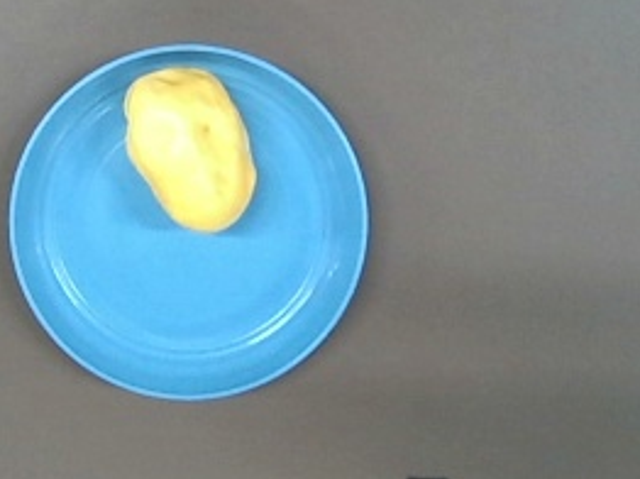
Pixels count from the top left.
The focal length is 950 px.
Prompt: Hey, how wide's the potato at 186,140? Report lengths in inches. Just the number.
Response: 2.3

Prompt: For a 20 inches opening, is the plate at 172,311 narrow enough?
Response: Yes

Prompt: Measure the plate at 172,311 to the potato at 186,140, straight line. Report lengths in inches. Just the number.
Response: 4.4

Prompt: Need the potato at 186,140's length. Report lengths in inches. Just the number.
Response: 3.6

